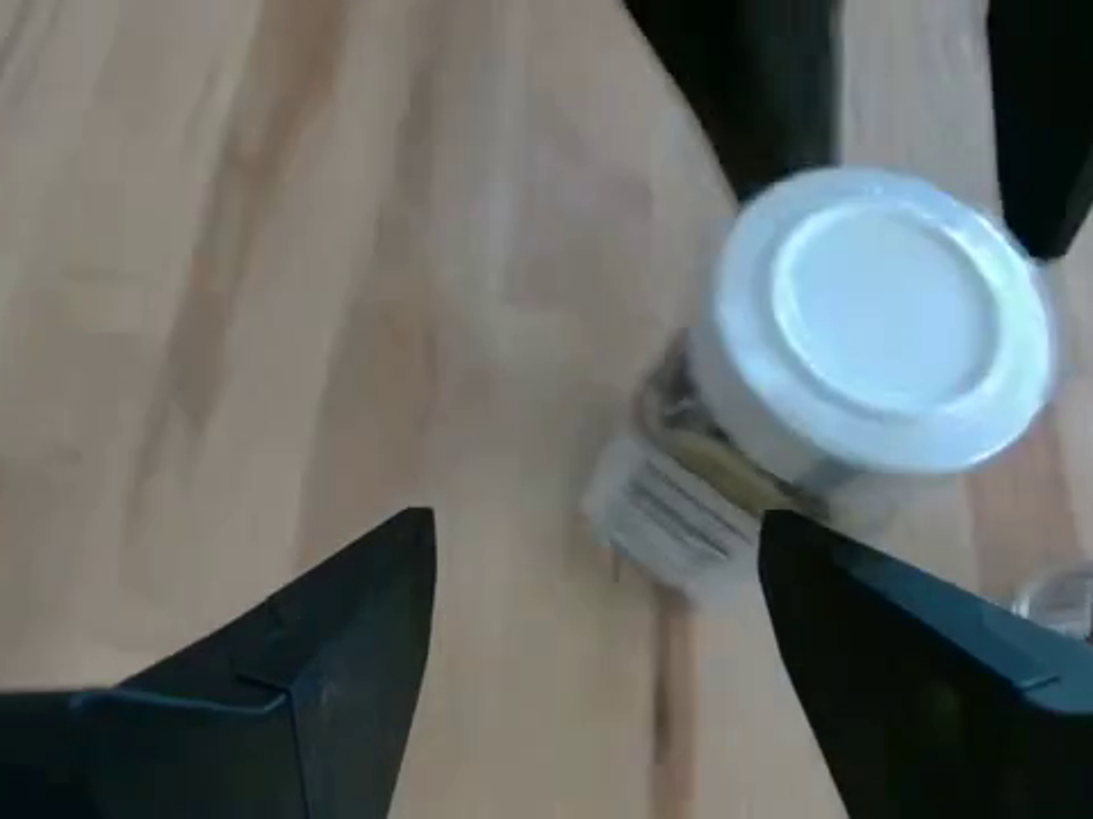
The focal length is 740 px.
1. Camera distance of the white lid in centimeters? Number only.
9.3
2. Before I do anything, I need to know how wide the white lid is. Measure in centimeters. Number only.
4.6
